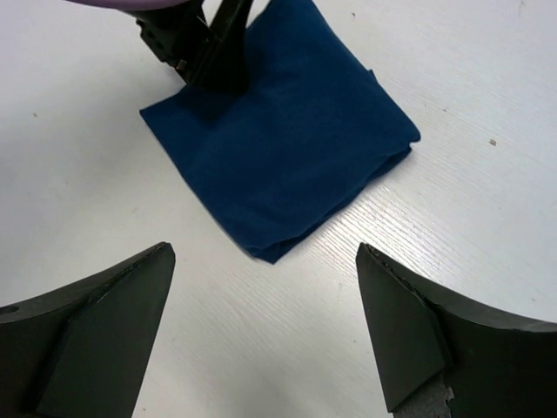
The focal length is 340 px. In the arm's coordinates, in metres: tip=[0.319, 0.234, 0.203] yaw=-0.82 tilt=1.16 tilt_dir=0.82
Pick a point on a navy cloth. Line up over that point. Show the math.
Navy cloth: at (275, 157)
Spot straight below the gripper: (304, 283)
Error right in the picture ≈ -0.025 m
Error up in the picture ≈ 0.122 m
Picture right, in the arm's axes = (cos(yaw), sin(yaw)) = (cos(-0.82), sin(-0.82)) = (0.682, -0.731)
Picture up, in the arm's axes = (-sin(yaw), cos(yaw)) = (0.731, 0.682)
Move = error right * picture right + error up * picture up = -0.025 * (0.682, -0.731) + 0.122 * (0.731, 0.682) = (0.072, 0.101) m
New position = tip + move = (0.319, 0.234) + (0.072, 0.101) = (0.391, 0.335) m
Length of the move = sqrt(0.072^2 + 0.101^2) = 0.124 m
Already lined up (within 0.02 m)? 0.124 >= 0.02, so no
